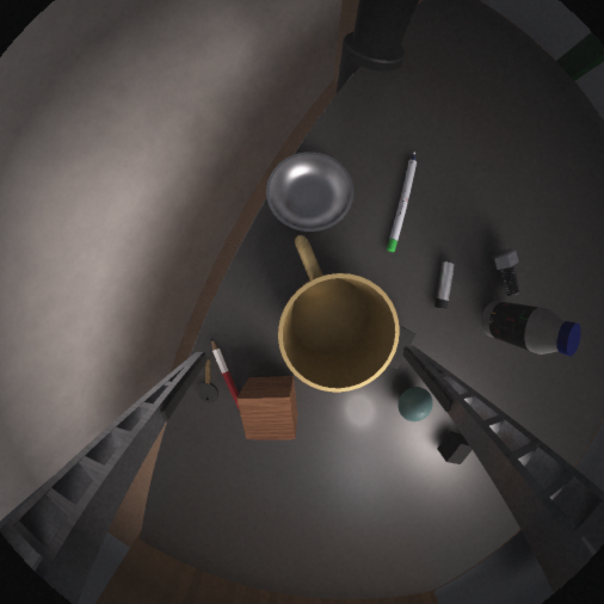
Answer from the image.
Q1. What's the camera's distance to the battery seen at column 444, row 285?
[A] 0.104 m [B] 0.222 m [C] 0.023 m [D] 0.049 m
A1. [B]

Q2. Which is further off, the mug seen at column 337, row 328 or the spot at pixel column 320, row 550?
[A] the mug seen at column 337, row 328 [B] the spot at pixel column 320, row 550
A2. [B]

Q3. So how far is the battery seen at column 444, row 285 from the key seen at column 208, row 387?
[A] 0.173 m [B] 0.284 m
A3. [B]

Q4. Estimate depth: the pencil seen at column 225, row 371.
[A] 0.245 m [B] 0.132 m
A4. [A]

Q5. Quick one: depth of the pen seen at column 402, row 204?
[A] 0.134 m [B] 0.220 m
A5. [B]

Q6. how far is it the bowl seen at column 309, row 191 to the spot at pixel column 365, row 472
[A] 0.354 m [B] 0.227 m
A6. [A]

